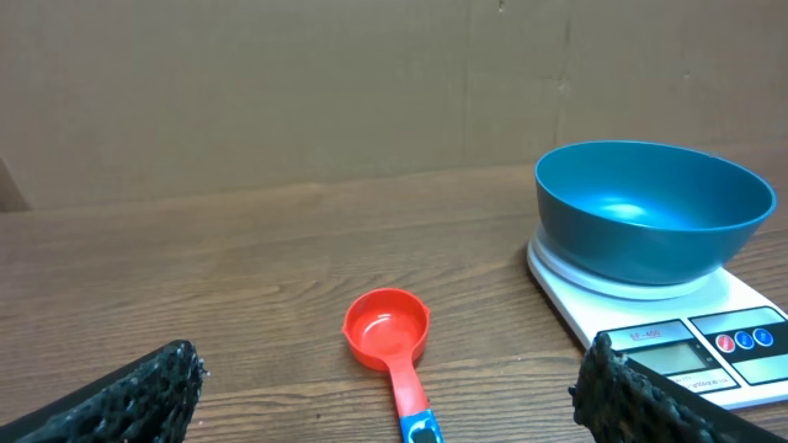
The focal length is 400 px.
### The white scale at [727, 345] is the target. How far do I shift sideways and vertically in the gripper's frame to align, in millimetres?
right by 232 mm, then down by 127 mm

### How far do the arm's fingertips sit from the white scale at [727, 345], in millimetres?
300 mm

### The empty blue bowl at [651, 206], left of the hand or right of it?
right

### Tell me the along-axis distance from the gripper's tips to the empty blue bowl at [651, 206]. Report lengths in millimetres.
283 mm

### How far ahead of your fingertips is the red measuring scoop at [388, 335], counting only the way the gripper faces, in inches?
6.7 in

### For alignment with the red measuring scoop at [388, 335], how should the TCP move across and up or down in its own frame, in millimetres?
left by 5 mm, then down by 145 mm

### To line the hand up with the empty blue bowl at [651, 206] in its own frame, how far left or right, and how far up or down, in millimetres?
right by 249 mm, then down by 83 mm

